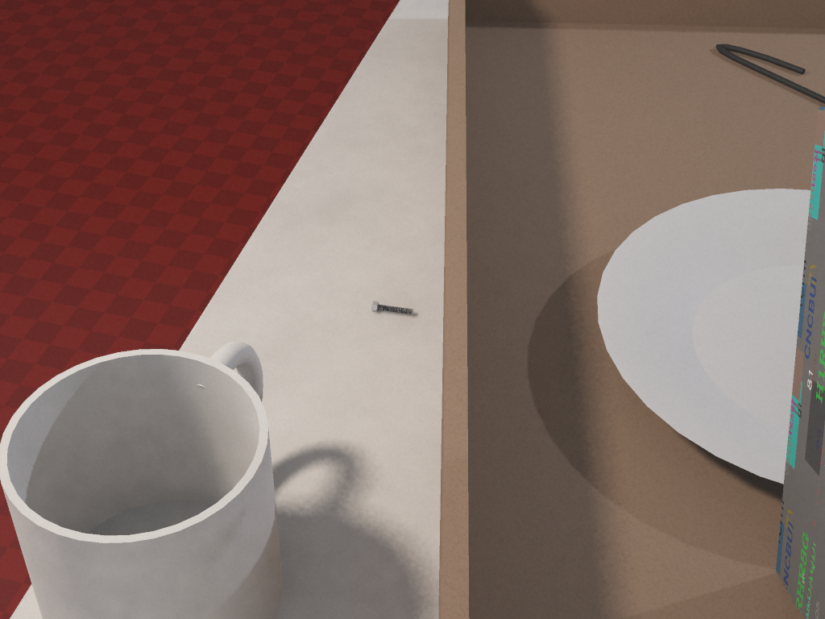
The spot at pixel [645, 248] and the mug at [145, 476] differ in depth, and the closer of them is the mug at [145, 476].
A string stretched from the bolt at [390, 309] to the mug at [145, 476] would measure 15.9 cm.
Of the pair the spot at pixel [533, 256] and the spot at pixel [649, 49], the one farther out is the spot at pixel [649, 49].
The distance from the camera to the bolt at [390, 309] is 60.8 cm.
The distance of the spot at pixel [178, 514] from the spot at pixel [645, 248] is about 26.4 cm.
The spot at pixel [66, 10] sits 233.5 cm from the camera.
